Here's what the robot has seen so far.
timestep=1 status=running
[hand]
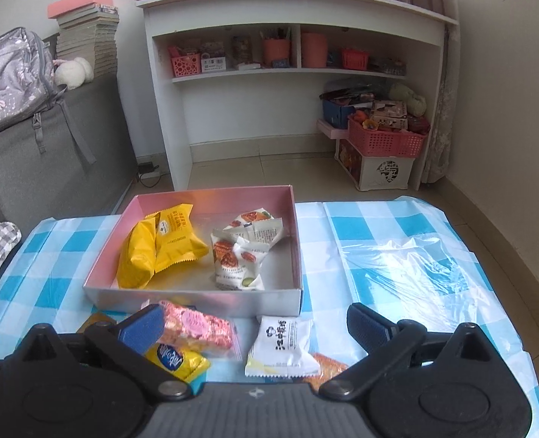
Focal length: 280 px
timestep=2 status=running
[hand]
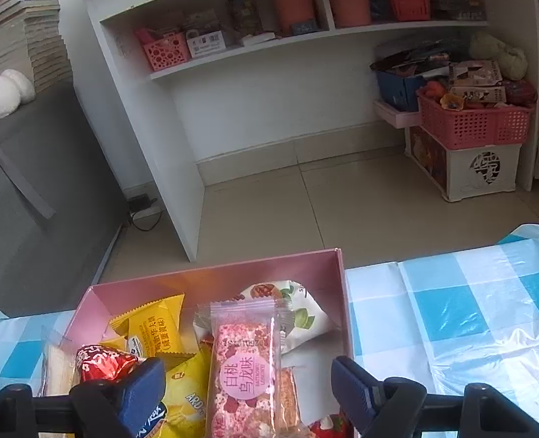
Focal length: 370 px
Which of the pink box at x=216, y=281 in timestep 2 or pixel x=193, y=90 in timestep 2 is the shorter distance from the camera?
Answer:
pink box at x=216, y=281 in timestep 2
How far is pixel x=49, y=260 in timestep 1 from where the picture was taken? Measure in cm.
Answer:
35.9
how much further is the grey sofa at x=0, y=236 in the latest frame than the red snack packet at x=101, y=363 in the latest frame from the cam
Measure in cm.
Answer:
35.1
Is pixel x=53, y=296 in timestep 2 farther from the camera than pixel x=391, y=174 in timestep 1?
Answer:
No.
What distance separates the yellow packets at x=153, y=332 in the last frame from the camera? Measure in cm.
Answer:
27.6
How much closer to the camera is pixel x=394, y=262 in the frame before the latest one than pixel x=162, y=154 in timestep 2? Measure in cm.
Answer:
52.9
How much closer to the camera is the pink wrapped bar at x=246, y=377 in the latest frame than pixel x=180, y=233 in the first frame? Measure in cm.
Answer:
16.6
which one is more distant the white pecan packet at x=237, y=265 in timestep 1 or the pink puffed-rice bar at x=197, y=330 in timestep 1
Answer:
white pecan packet
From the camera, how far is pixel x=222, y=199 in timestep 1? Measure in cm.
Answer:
42.9
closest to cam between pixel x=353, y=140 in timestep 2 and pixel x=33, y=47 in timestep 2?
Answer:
pixel x=33, y=47 in timestep 2
